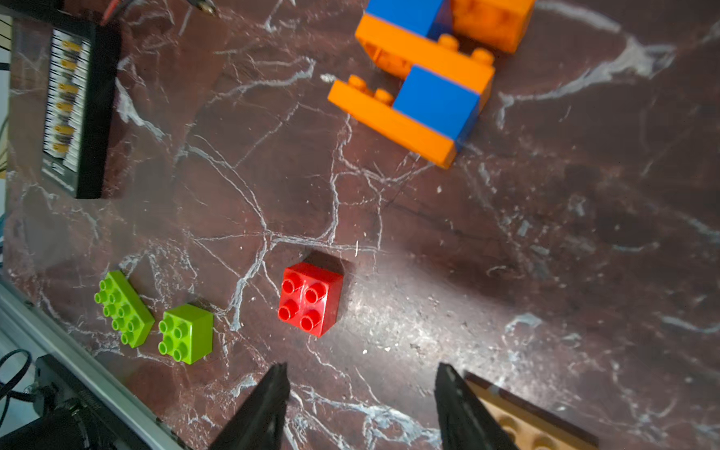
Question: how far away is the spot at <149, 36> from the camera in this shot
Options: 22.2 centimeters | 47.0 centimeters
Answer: 22.2 centimeters

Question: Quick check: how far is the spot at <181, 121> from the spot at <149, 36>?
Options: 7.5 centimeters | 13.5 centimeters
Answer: 7.5 centimeters

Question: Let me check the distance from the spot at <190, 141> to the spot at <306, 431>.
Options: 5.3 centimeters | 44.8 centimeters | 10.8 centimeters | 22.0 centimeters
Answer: 22.0 centimeters

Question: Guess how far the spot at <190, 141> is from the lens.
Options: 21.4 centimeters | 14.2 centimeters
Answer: 21.4 centimeters

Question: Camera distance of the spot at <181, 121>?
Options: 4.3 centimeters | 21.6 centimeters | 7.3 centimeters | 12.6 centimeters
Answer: 21.6 centimeters

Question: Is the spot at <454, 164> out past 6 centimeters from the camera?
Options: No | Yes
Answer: Yes

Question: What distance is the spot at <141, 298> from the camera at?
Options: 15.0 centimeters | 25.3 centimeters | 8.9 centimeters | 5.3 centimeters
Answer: 25.3 centimeters

